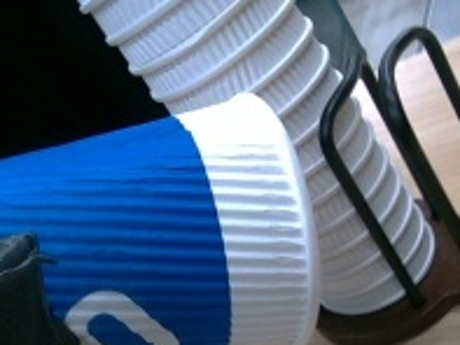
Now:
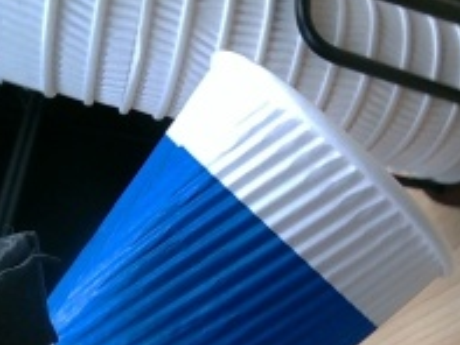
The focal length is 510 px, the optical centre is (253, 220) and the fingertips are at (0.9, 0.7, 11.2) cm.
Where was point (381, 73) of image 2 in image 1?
[350, 192]
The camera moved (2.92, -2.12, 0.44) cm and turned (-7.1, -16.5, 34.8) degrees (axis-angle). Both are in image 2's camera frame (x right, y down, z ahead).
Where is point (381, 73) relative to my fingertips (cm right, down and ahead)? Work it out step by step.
In image 1: (350, 192)
Lens distortion: small
Without the rotation = (350, 192) rotated by (7.1, 16.5, -34.8) degrees = (451, 22)
Parallax in x = 451 - 381 = 70 px
Pixels from centre = 451 - 253 = 198 px
Depth = (focal length * move right - pixels from centre * move ahead) / parallax = (510 * 2.92 - 198 * 0.44) / 70 = (1489.2 - 87.12) / 70 = 1402.08 / 70 = 20.0 cm
Right of the camera = (x - centre x) * depth / focal length = (381 - 253) * 20.0 / 510 = 5.0 cm
Down from the camera = (y - centre y) * depth / focal length = (73 - 220) * 20.0 / 510 = -5.8 cm
Offset = (right, down, depth) - fingertips = (5.0, -5.8, 20.0) - (0.9, 0.7, 11.2) = (4.1, -6.5, 8.8) cm
Is that point where the fingertips would close? no
